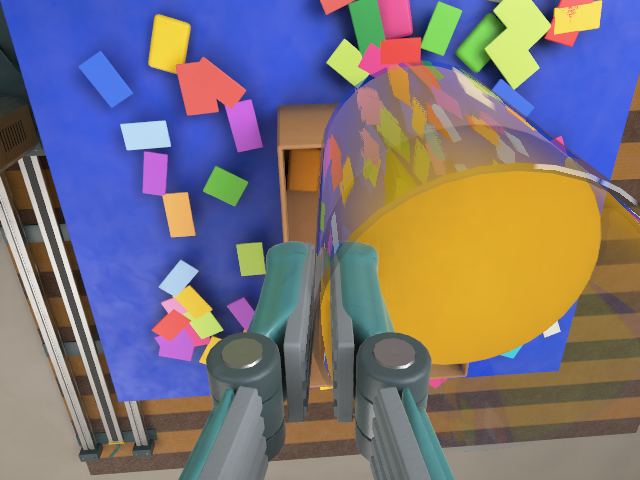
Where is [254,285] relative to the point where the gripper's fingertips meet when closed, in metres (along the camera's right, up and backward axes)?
(-0.106, -0.055, -0.666)

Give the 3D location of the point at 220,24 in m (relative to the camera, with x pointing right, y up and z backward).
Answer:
(-0.124, 0.268, -0.617)

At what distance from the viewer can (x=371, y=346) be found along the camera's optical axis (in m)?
0.101

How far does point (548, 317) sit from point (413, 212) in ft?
0.205

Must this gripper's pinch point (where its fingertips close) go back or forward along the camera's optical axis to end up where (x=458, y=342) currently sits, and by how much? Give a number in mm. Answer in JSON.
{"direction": "forward", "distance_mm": 38}

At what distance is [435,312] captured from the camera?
0.549 feet

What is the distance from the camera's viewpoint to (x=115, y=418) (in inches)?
72.91

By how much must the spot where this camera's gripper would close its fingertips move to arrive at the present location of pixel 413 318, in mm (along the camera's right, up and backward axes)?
(31, -9, -34)

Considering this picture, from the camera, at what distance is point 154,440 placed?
1.950 m

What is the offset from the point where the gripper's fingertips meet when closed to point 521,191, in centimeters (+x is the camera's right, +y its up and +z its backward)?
(5.9, 3.2, -1.0)

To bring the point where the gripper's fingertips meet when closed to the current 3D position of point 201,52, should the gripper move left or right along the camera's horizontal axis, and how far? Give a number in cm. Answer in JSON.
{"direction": "left", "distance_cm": 15.1}

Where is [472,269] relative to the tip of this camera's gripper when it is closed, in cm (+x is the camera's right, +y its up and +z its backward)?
(4.8, 0.8, -2.4)

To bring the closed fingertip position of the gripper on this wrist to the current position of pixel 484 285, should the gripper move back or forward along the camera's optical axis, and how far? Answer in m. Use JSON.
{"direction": "forward", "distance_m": 0.027}

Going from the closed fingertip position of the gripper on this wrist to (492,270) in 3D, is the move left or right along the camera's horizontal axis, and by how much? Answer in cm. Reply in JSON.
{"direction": "right", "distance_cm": 5.5}

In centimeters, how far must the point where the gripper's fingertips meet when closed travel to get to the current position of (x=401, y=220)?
3.7

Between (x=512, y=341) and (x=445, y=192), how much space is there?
0.208ft

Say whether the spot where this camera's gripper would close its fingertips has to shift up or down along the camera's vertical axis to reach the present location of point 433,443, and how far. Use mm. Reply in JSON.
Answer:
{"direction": "down", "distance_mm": 19}

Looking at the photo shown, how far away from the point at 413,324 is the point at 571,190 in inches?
2.56

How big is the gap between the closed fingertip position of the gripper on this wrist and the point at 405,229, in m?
0.037

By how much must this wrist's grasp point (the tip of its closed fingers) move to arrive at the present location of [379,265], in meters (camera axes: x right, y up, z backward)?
(0.018, 0.010, -0.024)
